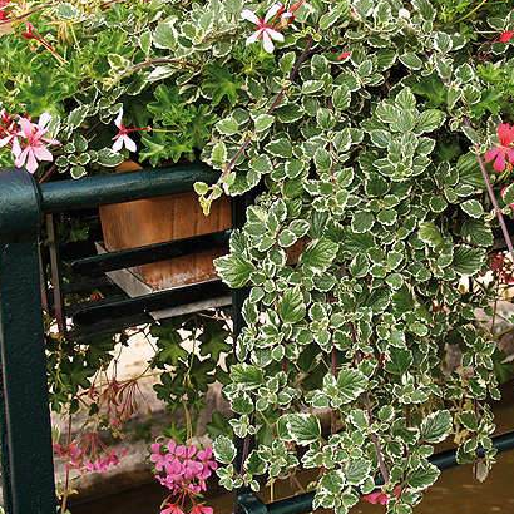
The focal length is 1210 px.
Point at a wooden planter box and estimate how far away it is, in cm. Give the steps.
Position in the image: (158, 231)
Opposite edges: (100, 216), (220, 256)
Size in pixels = sqrt((220 - 100)^2 + (256 - 216)^2) = 126 px
Actual size: about 13.0 cm
Depth = focal length * actual size / size in pixels = 1210 * 13.0 / 126 = 124.8 cm
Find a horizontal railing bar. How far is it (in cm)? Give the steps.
Position in the image: (123, 187)
Opposite edges: (41, 199), (218, 173)
Size in pixels = sqrt((218 - 41)^2 + (199 - 173)^2) = 179 px
Actual size: about 16.8 cm
Depth = focal length * actual size / size in pixels = 1210 * 16.8 / 179 = 113.6 cm
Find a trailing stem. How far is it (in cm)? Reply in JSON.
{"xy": [508, 245], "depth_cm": 123.8}
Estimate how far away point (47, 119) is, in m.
1.144
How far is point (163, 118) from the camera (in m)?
1.163
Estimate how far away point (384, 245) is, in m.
1.238
